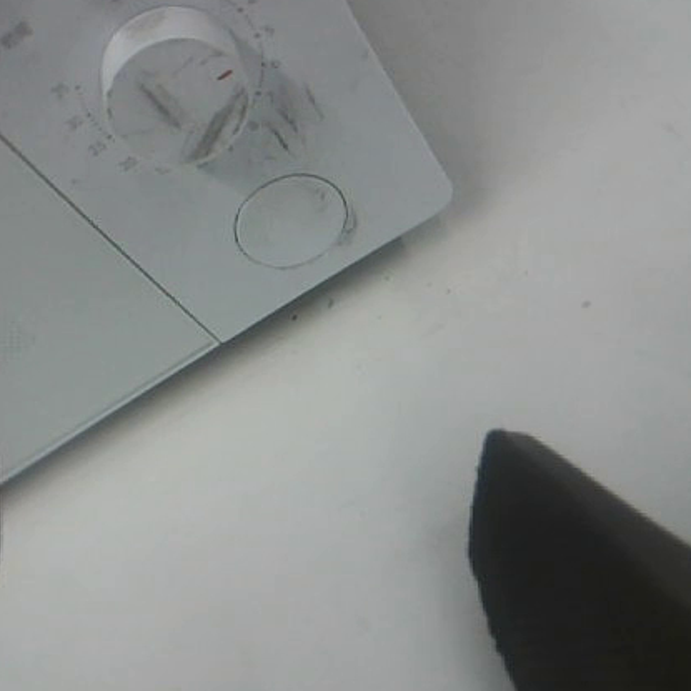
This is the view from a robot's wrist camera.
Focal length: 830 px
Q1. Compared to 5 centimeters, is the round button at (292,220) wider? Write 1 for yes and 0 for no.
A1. 0

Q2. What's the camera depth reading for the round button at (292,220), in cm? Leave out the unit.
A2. 25.6

